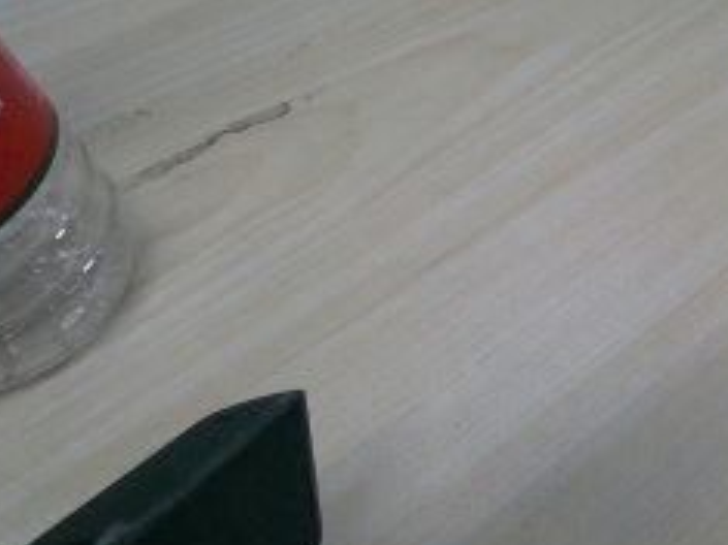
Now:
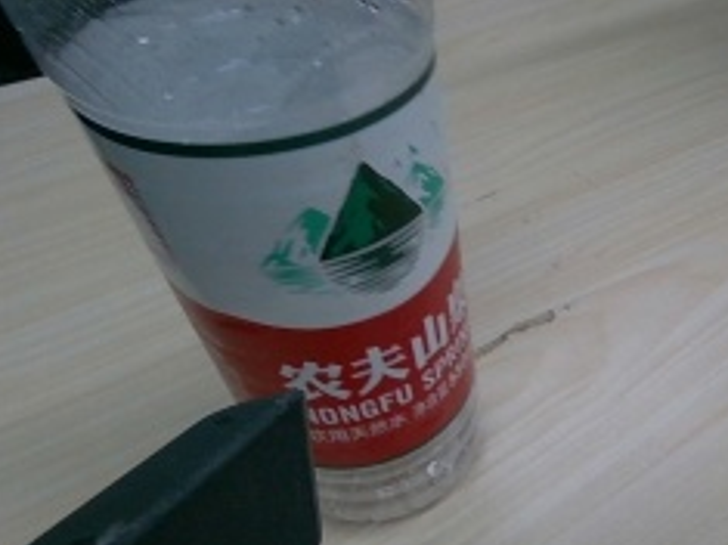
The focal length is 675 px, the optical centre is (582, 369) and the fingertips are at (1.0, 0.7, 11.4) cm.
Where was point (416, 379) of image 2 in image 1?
out of view
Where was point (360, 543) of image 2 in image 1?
out of view
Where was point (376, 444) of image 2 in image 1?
out of view
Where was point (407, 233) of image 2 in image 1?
out of view
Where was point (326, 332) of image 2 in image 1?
out of view
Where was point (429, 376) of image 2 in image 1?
out of view
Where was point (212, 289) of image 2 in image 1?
out of view
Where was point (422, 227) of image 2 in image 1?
out of view
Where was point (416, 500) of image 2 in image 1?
[29, 364]
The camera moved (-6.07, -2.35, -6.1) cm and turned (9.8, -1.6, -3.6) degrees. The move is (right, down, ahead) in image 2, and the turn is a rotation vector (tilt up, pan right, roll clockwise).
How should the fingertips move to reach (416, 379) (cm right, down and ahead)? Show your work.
In image 1: out of view, so can't triangulate
Estimated depth ≈ 15.5 cm
Right of the camera = (x - centre x) * depth / focal length = (416 - 582) * 15.5 / 675 = -3.8 cm
Down from the camera = (y - centre y) * depth / focal length = (379 - 369) * 15.5 / 675 = 0.2 cm
From the fingertips = (right, down, depth) - fingertips = (-3.8, 0.2, 15.5) - (1.0, 0.7, 11.4) = (-4.8, -0.5, 4.1) cm
Between the fingers? no
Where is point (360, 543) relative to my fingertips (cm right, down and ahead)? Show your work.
In image 1: out of view, so can't triangulate
Estimated depth ≈ 19.3 cm
Right of the camera = (x - centre x) * depth / focal length = (360 - 582) * 19.3 / 675 = -6.3 cm
Down from the camera = (y - centre y) * depth / focal length = (543 - 369) * 19.3 / 675 = 5.0 cm
From the fingertips = (right, down, depth) - fingertips = (-6.3, 5.0, 19.3) - (1.0, 0.7, 11.4) = (-7.3, 4.3, 7.9) cm
Between the fingers? no
